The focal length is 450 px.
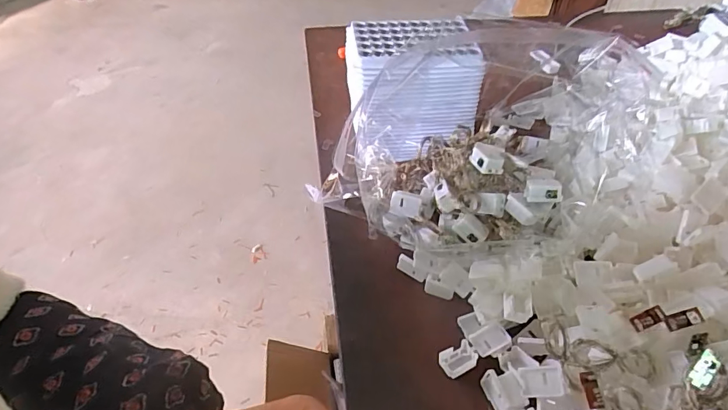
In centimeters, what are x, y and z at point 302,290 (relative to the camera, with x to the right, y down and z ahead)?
(-17.1, 23.6, 125.0)

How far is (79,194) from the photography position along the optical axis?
156.6 cm

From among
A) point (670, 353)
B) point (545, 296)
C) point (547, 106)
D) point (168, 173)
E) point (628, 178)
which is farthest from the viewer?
point (168, 173)

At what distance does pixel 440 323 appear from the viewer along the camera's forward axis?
365 millimetres

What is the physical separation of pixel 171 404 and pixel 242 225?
125.3 cm

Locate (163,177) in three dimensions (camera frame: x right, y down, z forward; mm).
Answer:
(-714, -98, 1621)

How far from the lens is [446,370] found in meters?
0.335

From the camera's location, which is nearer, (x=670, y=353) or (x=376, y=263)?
(x=670, y=353)

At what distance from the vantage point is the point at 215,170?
166.6 cm

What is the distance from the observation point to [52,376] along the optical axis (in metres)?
0.248

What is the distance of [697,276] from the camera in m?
0.316

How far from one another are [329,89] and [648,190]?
433 mm

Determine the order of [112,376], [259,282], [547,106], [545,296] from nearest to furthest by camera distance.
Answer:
[112,376], [545,296], [547,106], [259,282]

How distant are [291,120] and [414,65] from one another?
149.3 cm

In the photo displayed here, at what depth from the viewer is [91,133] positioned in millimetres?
1818

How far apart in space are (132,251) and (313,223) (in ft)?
1.782

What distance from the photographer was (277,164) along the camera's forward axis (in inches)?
65.88

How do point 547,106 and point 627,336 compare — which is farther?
point 547,106

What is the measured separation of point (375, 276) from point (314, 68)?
0.403m

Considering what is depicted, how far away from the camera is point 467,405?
1.053ft

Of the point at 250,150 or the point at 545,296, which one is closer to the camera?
the point at 545,296

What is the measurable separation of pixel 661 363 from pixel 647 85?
0.187m

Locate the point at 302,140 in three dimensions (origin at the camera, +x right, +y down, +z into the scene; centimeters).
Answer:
(-24.0, -25.3, 176.2)
